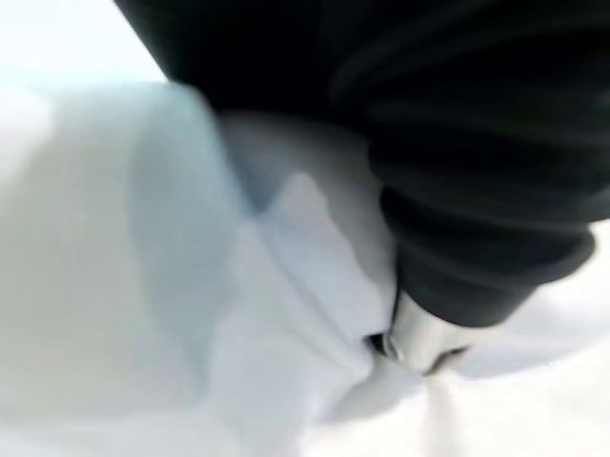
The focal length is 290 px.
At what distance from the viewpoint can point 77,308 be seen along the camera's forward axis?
10.1cm

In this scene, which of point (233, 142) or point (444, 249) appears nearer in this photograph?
point (444, 249)

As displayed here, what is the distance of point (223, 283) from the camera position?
4.08 inches

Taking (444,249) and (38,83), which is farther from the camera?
(38,83)

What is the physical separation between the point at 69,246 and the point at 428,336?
0.128m

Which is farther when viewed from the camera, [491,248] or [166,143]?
[166,143]

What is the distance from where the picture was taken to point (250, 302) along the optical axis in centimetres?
10.5

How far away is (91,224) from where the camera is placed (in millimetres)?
99

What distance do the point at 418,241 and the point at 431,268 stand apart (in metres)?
0.012

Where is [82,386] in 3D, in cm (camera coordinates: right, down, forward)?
(-8.4, 5.4, 10.5)

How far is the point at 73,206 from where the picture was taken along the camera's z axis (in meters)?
0.097

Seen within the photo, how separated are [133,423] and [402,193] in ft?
0.436

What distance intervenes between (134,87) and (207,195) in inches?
1.60

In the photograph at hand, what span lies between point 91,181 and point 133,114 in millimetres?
27

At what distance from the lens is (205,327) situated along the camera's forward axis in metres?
0.109

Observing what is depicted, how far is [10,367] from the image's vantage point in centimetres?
10.0

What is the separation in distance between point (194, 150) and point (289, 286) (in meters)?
0.055

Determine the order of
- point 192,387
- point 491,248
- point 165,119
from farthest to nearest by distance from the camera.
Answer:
point 192,387
point 165,119
point 491,248

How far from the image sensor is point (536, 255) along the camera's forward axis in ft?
0.230

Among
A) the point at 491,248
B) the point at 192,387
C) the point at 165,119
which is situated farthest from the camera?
the point at 192,387

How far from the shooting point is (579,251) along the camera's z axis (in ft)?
0.232

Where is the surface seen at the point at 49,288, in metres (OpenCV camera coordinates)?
(-0.091, 0.017, 0.099)

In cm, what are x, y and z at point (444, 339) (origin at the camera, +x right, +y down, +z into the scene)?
(4.6, 3.6, 10.1)
